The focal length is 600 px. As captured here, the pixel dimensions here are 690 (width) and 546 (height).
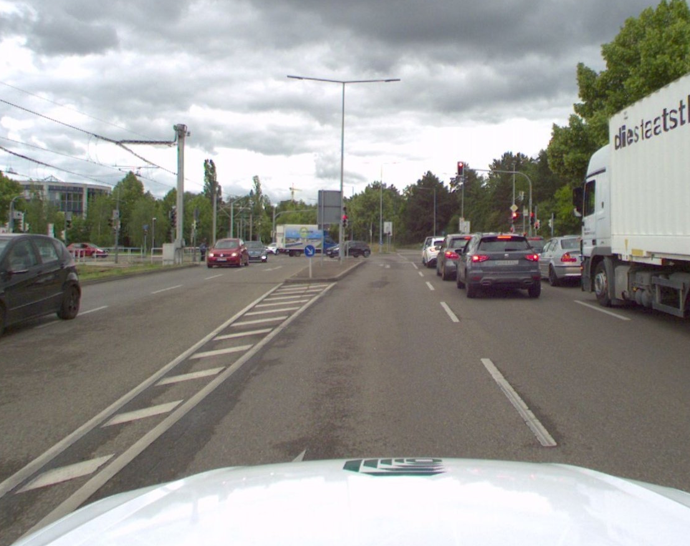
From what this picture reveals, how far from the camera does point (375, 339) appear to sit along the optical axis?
891 centimetres

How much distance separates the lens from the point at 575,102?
30.4m

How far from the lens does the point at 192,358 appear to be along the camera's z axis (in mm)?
7762

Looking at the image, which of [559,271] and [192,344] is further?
[559,271]

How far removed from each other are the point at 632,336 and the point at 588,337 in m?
0.68

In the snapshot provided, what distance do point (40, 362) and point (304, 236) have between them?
5604 centimetres

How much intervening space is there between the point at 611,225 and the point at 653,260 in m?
1.80

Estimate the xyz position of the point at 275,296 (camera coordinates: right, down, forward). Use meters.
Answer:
(-1.73, 0.54, 15.47)

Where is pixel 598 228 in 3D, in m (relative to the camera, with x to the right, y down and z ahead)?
(5.19, -0.90, 12.00)

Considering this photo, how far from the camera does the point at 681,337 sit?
833cm

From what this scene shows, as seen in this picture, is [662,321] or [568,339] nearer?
[568,339]

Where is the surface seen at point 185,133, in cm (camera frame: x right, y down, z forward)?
(-926, -811, 3556)

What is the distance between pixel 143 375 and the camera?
6.95 meters

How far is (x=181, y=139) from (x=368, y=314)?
26.7 meters

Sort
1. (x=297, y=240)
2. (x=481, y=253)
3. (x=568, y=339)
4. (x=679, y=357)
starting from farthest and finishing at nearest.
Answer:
(x=297, y=240) → (x=481, y=253) → (x=568, y=339) → (x=679, y=357)

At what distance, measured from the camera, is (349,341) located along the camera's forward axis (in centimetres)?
877

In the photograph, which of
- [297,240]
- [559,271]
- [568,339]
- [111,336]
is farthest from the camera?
[297,240]

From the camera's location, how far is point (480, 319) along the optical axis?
34.4ft

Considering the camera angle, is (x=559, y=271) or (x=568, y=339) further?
(x=559, y=271)

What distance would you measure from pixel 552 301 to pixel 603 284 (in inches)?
54.6

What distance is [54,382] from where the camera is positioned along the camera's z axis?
22.1 feet

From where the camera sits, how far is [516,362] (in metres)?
7.06

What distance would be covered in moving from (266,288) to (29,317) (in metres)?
8.21
